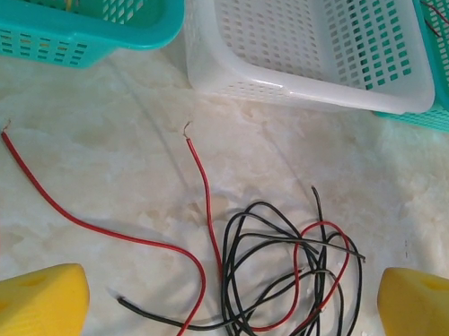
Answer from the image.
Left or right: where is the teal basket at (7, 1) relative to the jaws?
left
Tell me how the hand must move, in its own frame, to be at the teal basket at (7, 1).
left by 4.2 inches; up by 2.6 inches; forward by 4.3 inches
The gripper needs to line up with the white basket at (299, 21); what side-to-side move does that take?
right by 3.2 inches
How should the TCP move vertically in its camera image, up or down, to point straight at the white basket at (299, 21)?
up
